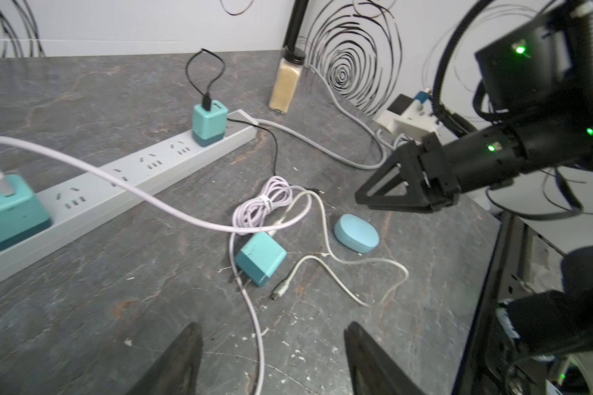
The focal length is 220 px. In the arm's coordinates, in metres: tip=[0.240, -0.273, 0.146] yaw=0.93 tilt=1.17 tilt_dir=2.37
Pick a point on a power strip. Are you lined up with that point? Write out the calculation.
Power strip: at (86, 201)
Where the gripper would land if lowered vertically: (224, 364)
Gap right in the image ≈ -0.155 m
Gap up in the image ≈ 0.118 m
Image right, in the arm's axes = (cos(yaw), sin(yaw)) = (cos(0.93), sin(0.93)) = (0.598, 0.802)
Image up, in the arm's axes = (-sin(yaw), cos(yaw)) = (-0.802, 0.598)
Move = gap right × image right + gap up × image up = -0.155 × (0.598, 0.802) + 0.118 × (-0.802, 0.598) = (-0.187, -0.054) m
Goal = tip + move = (0.240, -0.273) + (-0.187, -0.054) = (0.053, -0.327) m
Distance to move = √((-0.187)² + (-0.054)²) = 0.195 m
Lined up (within 0.02 m)? 0.195 ≥ 0.02, so no
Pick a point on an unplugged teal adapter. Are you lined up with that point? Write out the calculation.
Unplugged teal adapter: at (261, 255)
Where the gripper would land if lowered vertically: (224, 364)
Gap right in the image ≈ 0.023 m
Gap up in the image ≈ 0.087 m
Image right, in the arm's axes = (cos(yaw), sin(yaw)) = (cos(0.93), sin(0.93)) = (0.598, 0.802)
Image up, in the arm's axes = (-sin(yaw), cos(yaw)) = (-0.802, 0.598)
Move = gap right × image right + gap up × image up = 0.023 × (0.598, 0.802) + 0.087 × (-0.802, 0.598) = (-0.056, 0.070) m
Goal = tip + move = (0.240, -0.273) + (-0.056, 0.070) = (0.184, -0.203) m
Distance to move = √((-0.056)² + 0.070²) = 0.090 m
Lined up (within 0.02 m)? 0.090 ≥ 0.02, so no
